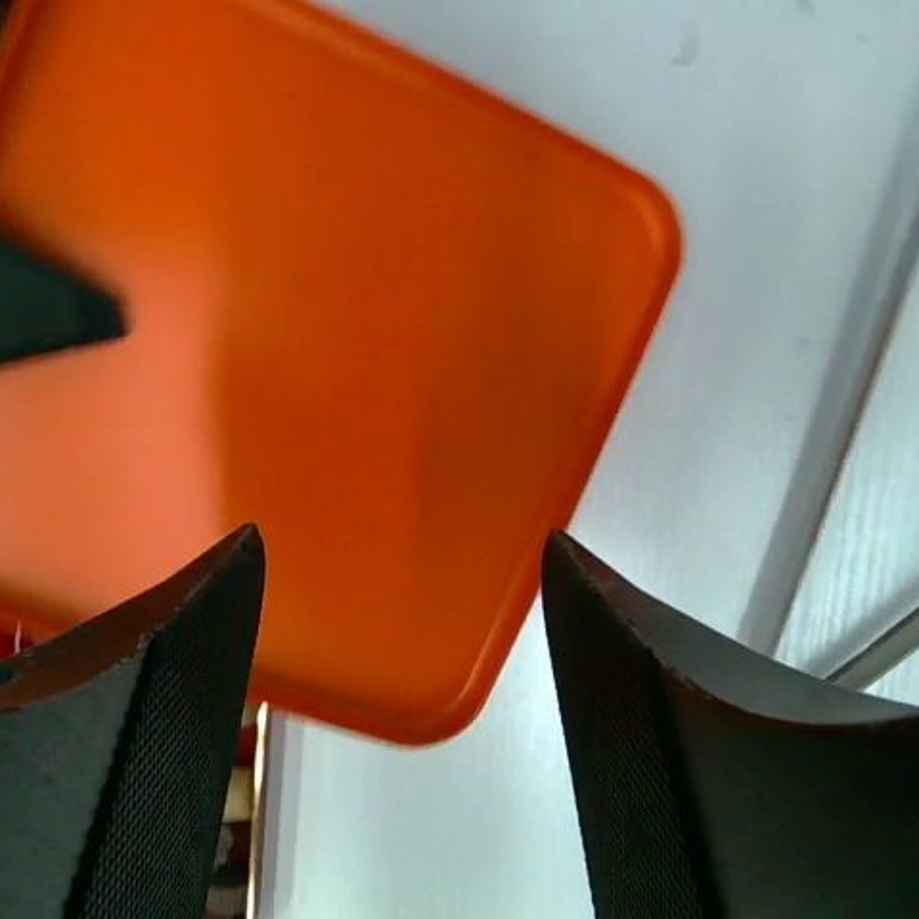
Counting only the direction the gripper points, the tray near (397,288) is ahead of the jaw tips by 3.8 inches.
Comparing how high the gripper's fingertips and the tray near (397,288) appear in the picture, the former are lower.
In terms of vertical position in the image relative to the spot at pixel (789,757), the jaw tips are further up.
